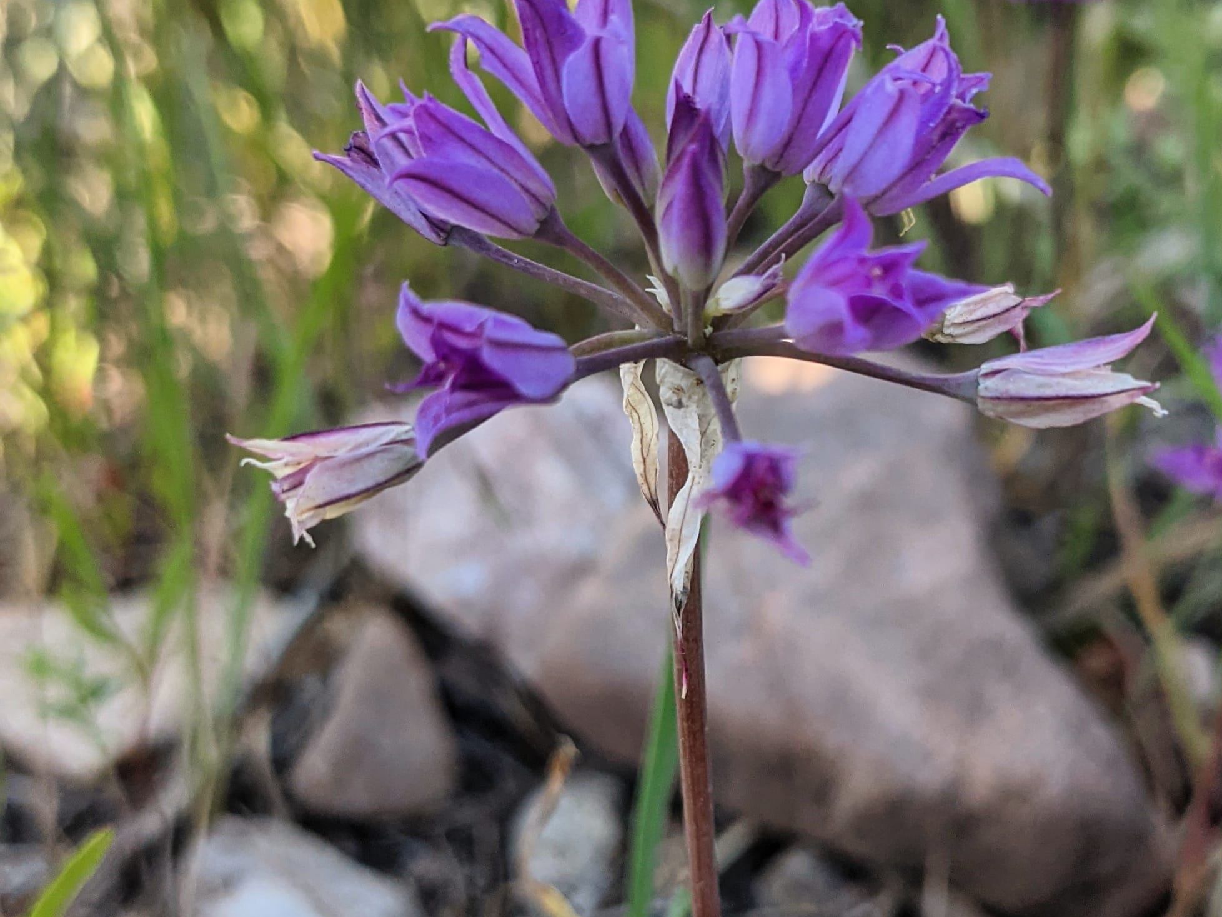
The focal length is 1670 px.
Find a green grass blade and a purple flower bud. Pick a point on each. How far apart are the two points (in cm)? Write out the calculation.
Green grass blade: at (650, 816), depth ≈ 17.2 cm
Purple flower bud: at (909, 134), depth ≈ 12.7 cm
Offset in the image plane ≈ 6.2 cm
Depth offset = 17.2 − 12.7 = 4.5 cm
Total distance = √(offset in the image plane² + depth offset²) = √(6.2² + 4.5²) = 7.7 cm
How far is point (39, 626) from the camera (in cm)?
25.5
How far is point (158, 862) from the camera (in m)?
0.225
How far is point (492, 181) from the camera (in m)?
0.131
